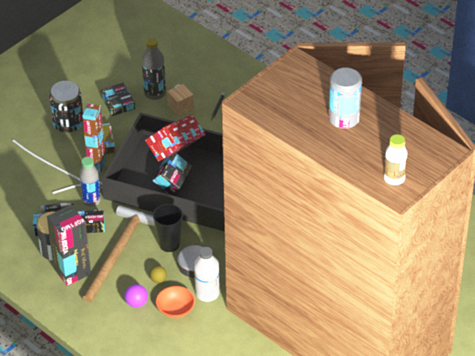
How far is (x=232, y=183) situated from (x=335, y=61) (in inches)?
14.13

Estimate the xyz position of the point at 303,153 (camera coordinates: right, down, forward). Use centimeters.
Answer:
(13.9, -5.1, 365.3)

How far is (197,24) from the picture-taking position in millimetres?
4995

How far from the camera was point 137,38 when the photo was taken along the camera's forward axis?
4.956m

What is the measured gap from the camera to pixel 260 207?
12.765ft

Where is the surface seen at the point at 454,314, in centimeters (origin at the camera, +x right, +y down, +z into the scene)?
(50.6, 31.9, 405.8)

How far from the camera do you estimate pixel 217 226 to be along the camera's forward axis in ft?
14.576

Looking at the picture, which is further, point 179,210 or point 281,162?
point 179,210

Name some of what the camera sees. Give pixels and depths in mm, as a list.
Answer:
- ball [158, 274]: 4300 mm
- bottle [154, 70]: 4703 mm

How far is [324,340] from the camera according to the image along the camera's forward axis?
4025 millimetres

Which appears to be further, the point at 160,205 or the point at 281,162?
the point at 160,205

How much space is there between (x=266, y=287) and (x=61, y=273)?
21.90 inches

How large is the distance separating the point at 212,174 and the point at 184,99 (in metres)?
0.254

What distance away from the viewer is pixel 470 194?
3.760 metres

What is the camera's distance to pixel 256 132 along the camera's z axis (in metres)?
3.731

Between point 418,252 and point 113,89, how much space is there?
4.454ft

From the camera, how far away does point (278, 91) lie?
12.414 feet

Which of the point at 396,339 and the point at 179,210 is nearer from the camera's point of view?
the point at 396,339
